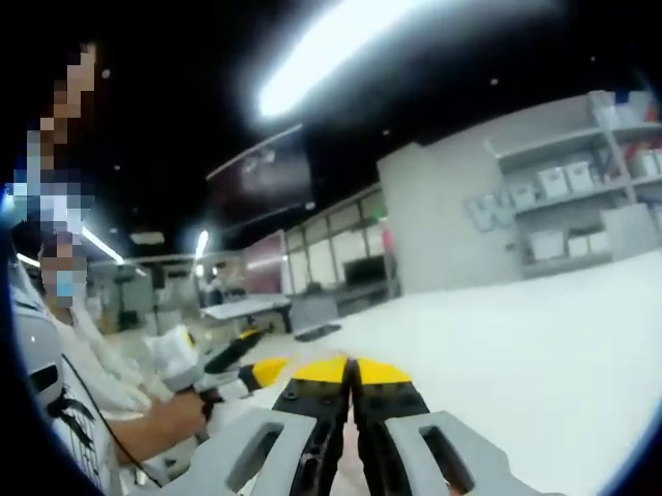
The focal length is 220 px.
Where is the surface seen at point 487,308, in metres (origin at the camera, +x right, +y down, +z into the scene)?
(0.460, 0.165, 0.593)

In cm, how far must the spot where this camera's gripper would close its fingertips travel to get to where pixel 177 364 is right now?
21.9

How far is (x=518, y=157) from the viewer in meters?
1.560

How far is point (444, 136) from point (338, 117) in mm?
1504

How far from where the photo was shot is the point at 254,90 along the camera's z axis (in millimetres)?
1576

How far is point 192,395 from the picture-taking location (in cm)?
17.3

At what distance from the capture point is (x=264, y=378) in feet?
0.645

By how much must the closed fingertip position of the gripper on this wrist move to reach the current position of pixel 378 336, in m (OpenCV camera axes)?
(0.081, 0.167, 0.461)

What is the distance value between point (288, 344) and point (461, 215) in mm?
2643

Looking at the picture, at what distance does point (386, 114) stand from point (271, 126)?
4.513ft

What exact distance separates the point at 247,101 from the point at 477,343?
8.466 feet

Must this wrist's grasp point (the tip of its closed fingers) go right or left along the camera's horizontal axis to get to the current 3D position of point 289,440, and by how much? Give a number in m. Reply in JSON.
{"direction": "left", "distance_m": 0.027}

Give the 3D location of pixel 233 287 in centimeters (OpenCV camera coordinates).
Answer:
(-240.9, 64.9, 427.3)

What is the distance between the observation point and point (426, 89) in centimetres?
172.7

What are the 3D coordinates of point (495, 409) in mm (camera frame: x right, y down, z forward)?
(173, 175, 162)

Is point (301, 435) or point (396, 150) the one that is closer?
point (301, 435)

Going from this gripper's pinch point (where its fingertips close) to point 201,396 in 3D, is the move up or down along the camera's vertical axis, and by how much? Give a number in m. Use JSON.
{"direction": "down", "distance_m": 0.105}

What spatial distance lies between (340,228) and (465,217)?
2.720 metres

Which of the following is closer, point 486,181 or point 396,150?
point 486,181

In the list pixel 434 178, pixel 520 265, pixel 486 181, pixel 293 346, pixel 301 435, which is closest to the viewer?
pixel 301 435

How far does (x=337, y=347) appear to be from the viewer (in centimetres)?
53.8

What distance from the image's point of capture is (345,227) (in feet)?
15.008

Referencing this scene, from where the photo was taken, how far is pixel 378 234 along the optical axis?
4.073 metres

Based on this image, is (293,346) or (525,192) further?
(525,192)

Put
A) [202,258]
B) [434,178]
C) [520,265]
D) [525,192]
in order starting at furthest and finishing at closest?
[202,258] → [434,178] → [520,265] → [525,192]

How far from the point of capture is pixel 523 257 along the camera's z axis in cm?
191.4

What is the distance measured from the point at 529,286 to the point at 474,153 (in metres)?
2.371
